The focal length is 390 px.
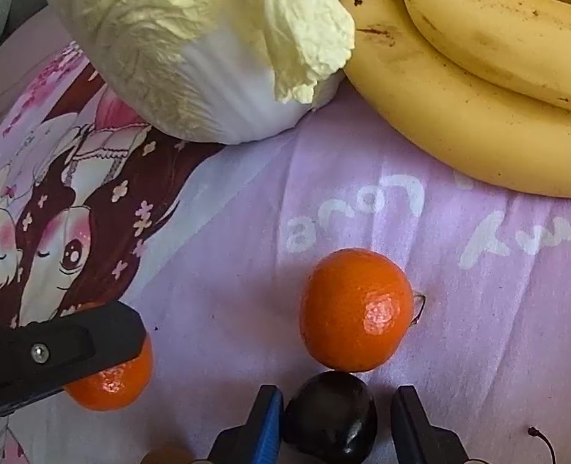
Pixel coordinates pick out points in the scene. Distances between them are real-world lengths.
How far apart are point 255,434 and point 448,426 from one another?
2.38 inches

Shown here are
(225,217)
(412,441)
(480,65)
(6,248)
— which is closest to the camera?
(412,441)

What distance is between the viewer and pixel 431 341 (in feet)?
0.381

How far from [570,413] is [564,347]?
21 mm

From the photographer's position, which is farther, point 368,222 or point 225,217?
point 225,217

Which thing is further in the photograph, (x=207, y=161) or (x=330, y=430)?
(x=207, y=161)

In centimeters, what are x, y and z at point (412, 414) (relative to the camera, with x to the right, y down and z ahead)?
(3.2, 4.6, 8.9)

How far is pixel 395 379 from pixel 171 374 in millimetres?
90

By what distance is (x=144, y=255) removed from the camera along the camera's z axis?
0.185 metres

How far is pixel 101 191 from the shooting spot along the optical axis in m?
0.226

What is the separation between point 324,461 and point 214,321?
71 millimetres

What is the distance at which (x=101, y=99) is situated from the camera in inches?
11.36

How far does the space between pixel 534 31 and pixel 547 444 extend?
124 mm

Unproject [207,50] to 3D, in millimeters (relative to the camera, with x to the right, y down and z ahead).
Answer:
(-25, -58, 114)

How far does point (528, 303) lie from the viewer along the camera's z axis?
0.354 feet

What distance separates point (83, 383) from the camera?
4.24 inches

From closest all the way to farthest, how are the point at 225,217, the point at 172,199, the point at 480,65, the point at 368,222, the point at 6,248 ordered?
1. the point at 480,65
2. the point at 368,222
3. the point at 225,217
4. the point at 172,199
5. the point at 6,248

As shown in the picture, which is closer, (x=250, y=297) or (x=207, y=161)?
(x=250, y=297)

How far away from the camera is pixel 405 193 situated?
14.2 cm

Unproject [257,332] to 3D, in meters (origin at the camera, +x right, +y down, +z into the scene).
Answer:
(-0.011, 0.037, 0.141)

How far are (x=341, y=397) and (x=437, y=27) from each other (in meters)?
0.116

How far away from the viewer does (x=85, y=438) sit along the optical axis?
0.155m

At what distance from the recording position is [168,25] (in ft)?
0.332
